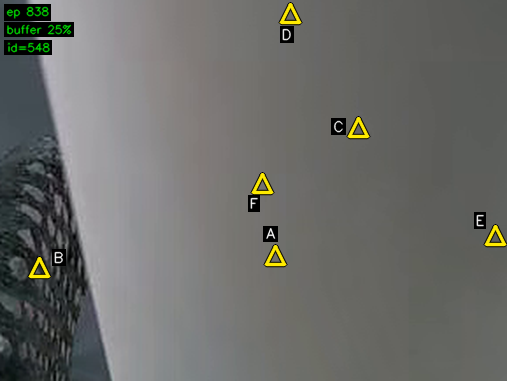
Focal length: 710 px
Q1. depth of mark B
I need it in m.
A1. The estimated depth of mark B from the camera is 0.065 metres.

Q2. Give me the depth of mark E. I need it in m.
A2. The picture puts mark E at a depth of 0.052 metres.

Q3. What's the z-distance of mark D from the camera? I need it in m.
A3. The depth of mark D is 0.043 metres.

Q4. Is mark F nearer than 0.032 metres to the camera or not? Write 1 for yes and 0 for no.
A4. 0

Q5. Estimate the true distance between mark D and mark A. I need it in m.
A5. The Euclidean distance from mark D to mark A measures 0.019 metres.

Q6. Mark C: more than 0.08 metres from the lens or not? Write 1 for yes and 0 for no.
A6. 0

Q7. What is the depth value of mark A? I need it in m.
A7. The camera is separated from mark A by 0.053 metres.

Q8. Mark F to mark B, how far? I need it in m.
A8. From mark F to mark B it is 0.026 metres.

